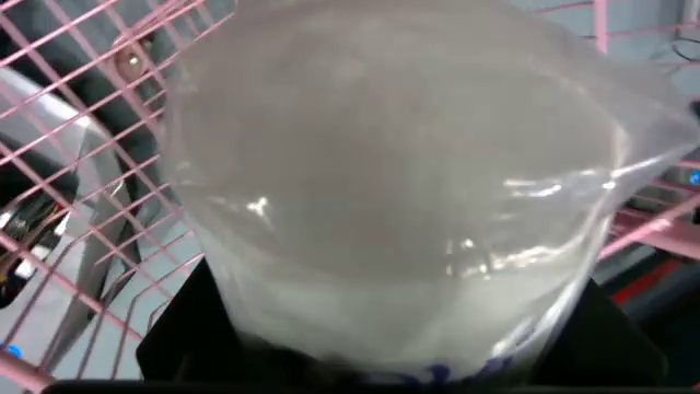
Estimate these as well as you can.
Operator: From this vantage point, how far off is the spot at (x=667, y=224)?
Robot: 0.275 m
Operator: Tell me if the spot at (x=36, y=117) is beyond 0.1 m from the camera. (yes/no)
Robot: Yes
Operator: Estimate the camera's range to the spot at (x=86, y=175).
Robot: 0.279 m
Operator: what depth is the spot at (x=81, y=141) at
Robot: 0.275 m
